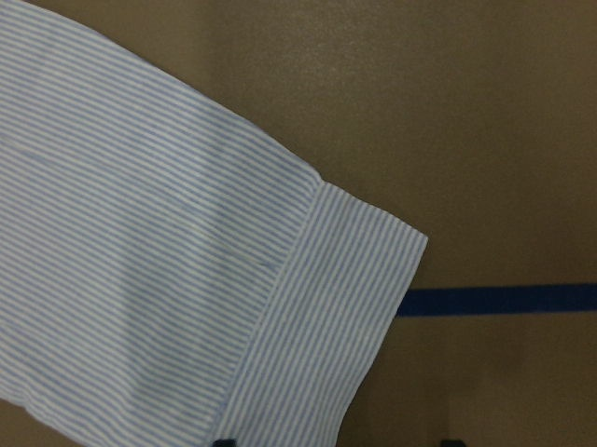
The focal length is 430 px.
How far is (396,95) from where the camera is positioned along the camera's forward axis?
0.16 meters

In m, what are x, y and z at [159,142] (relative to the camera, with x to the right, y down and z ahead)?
(-0.053, -0.030, 0.164)

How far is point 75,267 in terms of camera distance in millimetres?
162

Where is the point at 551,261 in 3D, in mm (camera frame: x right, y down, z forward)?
(91, 14, 155)

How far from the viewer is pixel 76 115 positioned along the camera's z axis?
0.549ft

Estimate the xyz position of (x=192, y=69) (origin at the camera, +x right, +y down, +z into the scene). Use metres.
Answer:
(-0.041, -0.059, 0.165)

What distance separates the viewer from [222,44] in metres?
0.16

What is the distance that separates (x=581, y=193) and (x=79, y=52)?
0.20 meters

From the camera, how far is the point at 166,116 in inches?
6.49

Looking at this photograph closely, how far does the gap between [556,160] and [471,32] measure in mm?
56

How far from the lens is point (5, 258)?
0.17 m

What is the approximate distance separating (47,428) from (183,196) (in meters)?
0.10

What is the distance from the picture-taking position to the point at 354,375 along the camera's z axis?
0.502ft

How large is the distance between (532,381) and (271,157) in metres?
0.12

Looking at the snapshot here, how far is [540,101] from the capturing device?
0.16m

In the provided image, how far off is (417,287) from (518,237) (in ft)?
0.13

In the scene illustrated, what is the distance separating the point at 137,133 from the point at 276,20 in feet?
0.22

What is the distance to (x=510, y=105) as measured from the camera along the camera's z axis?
0.16 meters
